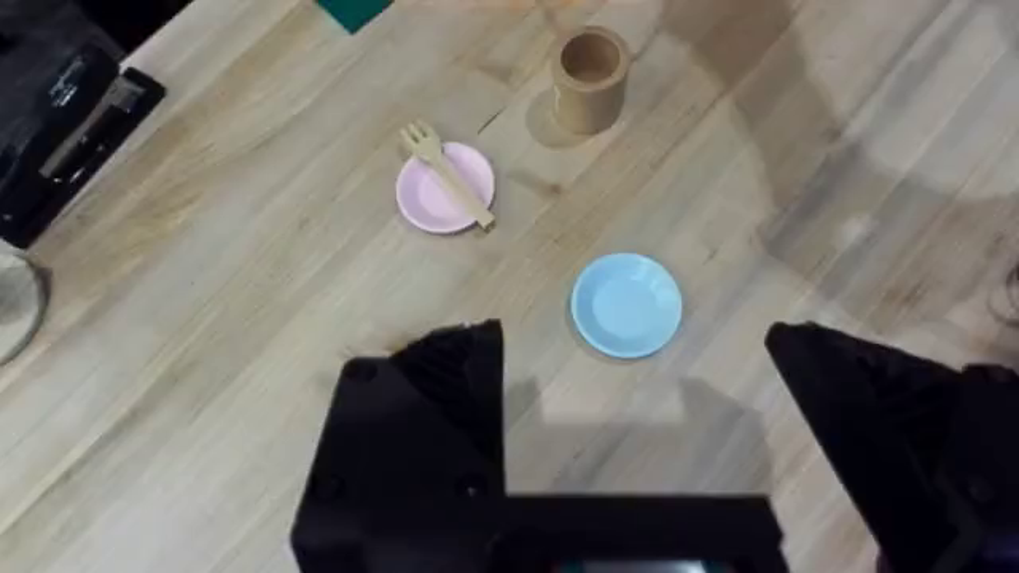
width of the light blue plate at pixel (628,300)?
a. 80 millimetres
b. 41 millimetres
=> a
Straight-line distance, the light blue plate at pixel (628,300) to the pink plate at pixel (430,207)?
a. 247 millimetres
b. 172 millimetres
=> b
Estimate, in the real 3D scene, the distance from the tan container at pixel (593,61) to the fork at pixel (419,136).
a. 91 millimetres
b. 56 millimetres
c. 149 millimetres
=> c
